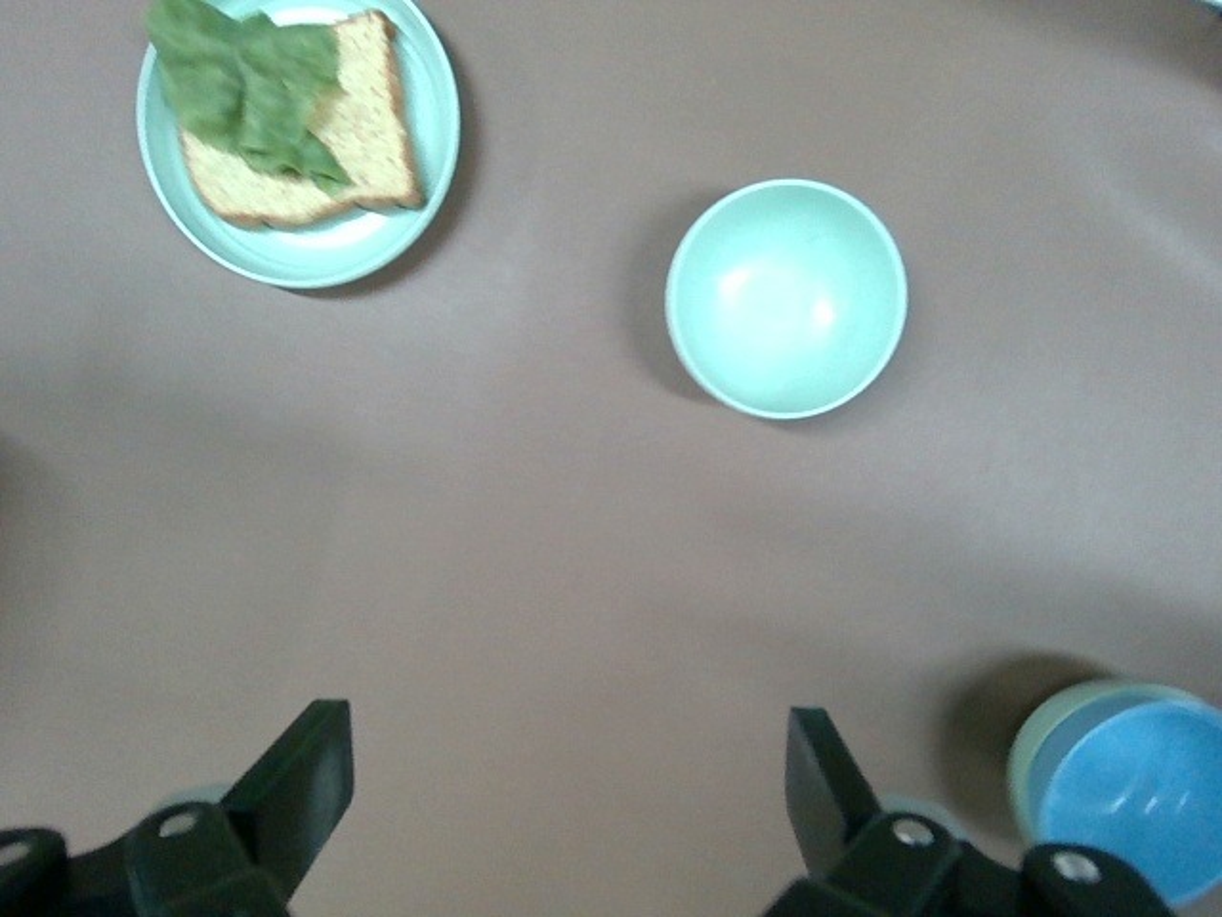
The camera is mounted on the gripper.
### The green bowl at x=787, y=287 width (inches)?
Width-wise, the green bowl at x=787, y=287 comes in at 5.4 inches.

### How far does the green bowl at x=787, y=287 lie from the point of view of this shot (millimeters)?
The range from the camera to the green bowl at x=787, y=287 is 466 millimeters.

